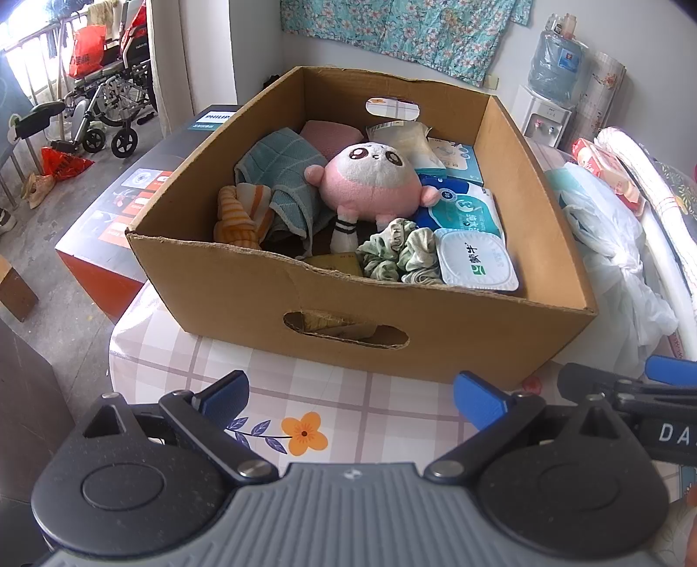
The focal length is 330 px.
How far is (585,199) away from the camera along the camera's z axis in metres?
0.248

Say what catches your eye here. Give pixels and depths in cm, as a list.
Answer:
- pink plush toy (375,183): 27.6 cm
- cardboard box (436,323): 17.8 cm
- teal towel (283,174): 29.0 cm
- green scrunchie (397,255): 25.7 cm
- tablecloth (349,393): 23.9 cm
- orange striped cloth (240,213): 24.5 cm

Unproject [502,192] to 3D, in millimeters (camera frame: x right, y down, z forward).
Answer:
(162, -112, 307)

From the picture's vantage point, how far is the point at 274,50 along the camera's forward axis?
1534 millimetres

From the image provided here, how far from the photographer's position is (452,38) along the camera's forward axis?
4.533ft

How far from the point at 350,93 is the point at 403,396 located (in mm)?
413

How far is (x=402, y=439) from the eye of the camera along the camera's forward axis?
0.220 meters

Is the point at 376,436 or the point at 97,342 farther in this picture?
the point at 97,342

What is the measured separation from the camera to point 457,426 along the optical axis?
0.735 ft

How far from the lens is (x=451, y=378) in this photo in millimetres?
233

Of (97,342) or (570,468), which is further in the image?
(97,342)

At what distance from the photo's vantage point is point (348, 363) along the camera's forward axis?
9.47 inches

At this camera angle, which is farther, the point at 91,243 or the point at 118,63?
the point at 118,63

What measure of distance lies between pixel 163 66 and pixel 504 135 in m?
1.661

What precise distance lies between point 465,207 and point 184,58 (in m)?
1.732

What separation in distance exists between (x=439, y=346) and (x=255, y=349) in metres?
0.144

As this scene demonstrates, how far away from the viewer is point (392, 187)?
10.98 inches

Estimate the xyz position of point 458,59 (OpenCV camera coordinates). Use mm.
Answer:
(648, -1428, 1486)
